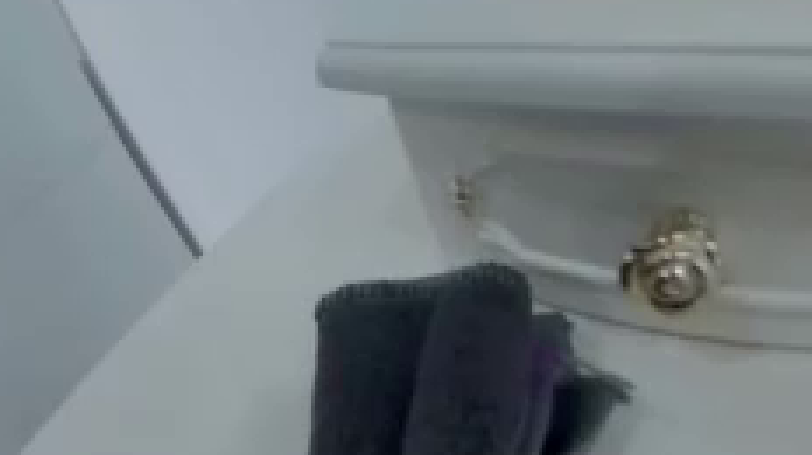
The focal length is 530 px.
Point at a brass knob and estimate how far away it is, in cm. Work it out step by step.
Pixel: (677, 267)
Edges: (646, 298), (708, 227)
Size in the image = sqrt((708 - 646)**2 + (298 - 227)**2) = 94 px
True size ~ 2.1 cm
Distance = focal length * true size / size in the image = 530 * 2.1 / 94 = 11.8 cm
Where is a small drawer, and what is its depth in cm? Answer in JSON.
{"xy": [761, 236], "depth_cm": 11.0}
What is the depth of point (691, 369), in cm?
14.0
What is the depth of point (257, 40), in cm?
35.5
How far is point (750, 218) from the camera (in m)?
0.109
